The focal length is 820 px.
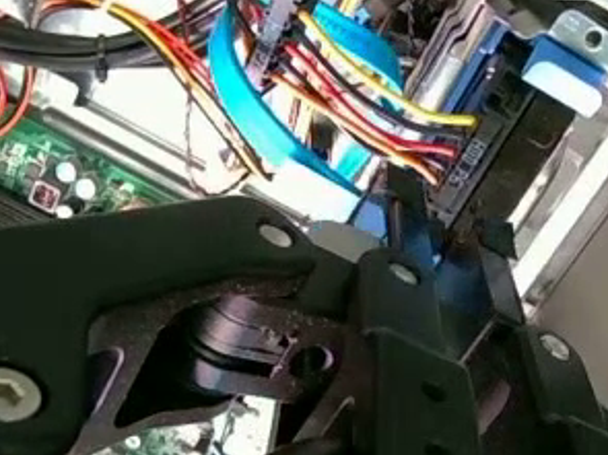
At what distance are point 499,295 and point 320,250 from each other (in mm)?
35

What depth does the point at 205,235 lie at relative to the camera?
10.4 centimetres

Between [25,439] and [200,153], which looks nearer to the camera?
[25,439]

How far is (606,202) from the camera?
0.338 meters

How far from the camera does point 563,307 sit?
0.335 m

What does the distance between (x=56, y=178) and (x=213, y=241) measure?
268mm

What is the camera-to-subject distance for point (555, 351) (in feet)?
0.406

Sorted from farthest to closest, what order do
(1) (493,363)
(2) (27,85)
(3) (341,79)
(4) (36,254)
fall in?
(2) (27,85) > (3) (341,79) > (1) (493,363) > (4) (36,254)

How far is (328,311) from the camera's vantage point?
11.2cm

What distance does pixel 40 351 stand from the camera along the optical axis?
75 millimetres

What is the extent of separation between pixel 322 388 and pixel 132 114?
10.36 inches

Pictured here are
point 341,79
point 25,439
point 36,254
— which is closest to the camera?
point 25,439

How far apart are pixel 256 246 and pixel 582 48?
0.319 ft

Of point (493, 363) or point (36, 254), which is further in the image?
point (493, 363)

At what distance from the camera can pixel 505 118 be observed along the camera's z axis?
0.180 meters

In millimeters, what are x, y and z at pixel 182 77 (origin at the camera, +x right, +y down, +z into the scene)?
(-39, -49, 278)

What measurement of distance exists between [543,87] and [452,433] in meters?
0.106

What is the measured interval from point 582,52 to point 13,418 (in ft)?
0.462

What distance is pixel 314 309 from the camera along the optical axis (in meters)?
0.110

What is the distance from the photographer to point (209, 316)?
0.348 ft

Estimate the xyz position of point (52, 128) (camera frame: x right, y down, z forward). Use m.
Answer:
(-0.104, -0.041, 0.356)

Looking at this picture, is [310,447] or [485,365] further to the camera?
[485,365]

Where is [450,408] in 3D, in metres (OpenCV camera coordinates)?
(0.016, 0.020, 0.089)
